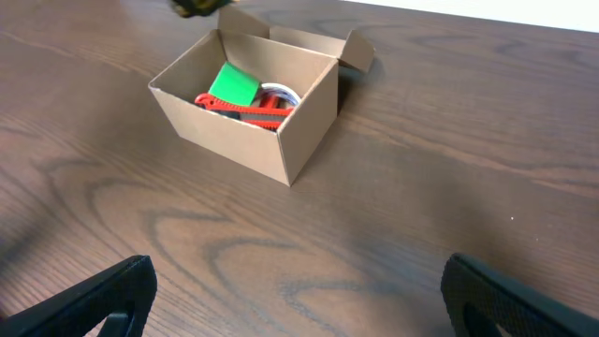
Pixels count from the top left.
Roughly how much farther back than the surface at (586,227) is the surface at (189,73) in cm? Tell me briefly. Answer: Looks like 9.6 centimetres.
Which would the camera see as farther away: the surface at (553,202) or the surface at (436,14)? Tell me briefly. Answer: Probably the surface at (436,14).
Tell me how far into the scene the surface at (44,257) sits, measured from the camera. Use cm. Tell me briefly. Answer: Around 35.5 centimetres.
